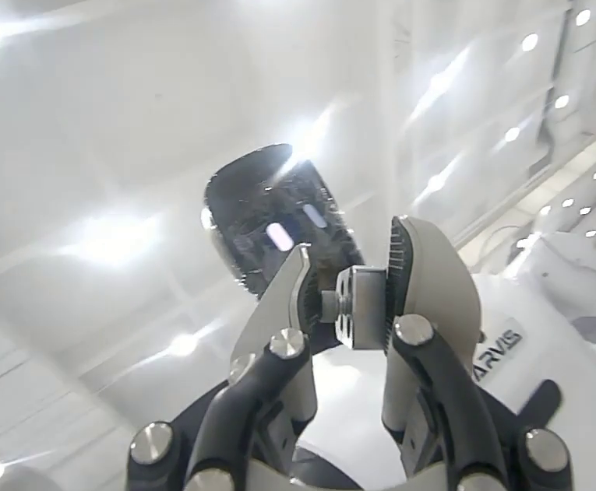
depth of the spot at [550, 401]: 26.8cm.
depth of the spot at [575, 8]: 438.7cm.
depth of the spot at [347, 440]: 30.8cm.
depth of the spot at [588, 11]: 446.8cm.
